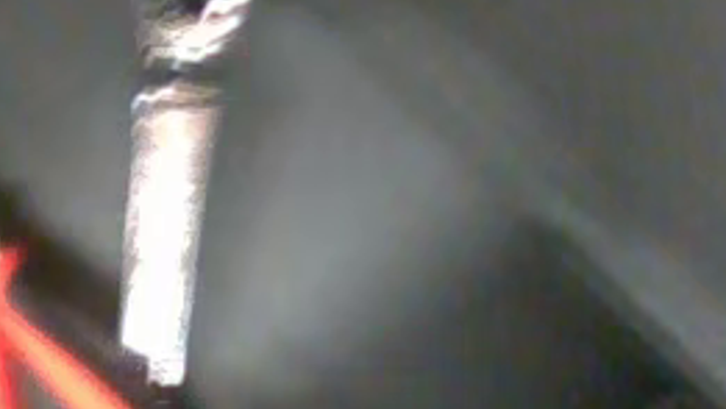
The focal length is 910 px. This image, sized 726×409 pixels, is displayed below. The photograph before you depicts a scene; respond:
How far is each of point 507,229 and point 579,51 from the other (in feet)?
0.299

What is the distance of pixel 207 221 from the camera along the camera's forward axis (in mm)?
206

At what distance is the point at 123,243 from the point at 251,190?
32mm

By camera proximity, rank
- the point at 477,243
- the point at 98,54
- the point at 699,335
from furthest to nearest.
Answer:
1. the point at 477,243
2. the point at 98,54
3. the point at 699,335

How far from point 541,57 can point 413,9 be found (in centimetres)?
1.9

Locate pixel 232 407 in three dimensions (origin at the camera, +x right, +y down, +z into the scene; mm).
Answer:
(-32, 49, 221)

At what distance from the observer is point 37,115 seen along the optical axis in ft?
0.634

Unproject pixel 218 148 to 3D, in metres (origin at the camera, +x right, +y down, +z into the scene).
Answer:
(-0.033, -0.012, 0.201)

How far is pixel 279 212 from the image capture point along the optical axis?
0.207 metres

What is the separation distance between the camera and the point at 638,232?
13.0 cm

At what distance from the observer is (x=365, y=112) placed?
20.2 cm

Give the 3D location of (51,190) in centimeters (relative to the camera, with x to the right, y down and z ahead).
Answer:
(-7.1, -0.3, 19.9)

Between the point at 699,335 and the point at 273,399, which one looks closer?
the point at 699,335

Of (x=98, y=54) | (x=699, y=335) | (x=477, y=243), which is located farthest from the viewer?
(x=477, y=243)

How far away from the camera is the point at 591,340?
225 millimetres

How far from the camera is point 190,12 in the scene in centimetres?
18.8

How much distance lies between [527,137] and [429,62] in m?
0.017

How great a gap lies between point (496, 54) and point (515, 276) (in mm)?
104

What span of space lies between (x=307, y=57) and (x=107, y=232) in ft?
0.201

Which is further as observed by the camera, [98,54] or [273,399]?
[273,399]

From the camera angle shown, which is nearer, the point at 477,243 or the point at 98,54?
the point at 98,54

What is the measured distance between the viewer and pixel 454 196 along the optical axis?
0.210 metres

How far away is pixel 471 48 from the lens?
120 millimetres
